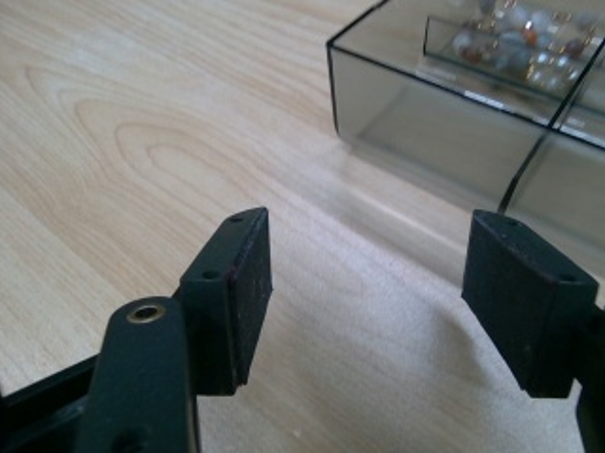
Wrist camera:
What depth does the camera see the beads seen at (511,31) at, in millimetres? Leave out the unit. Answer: 180
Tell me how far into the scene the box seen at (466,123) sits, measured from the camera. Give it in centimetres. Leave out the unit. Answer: 10.6
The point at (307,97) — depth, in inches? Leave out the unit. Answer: 6.8
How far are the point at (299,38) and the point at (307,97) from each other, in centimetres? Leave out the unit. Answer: 4.5
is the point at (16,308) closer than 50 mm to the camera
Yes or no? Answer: No.
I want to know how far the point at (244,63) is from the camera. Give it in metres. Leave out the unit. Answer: 0.193
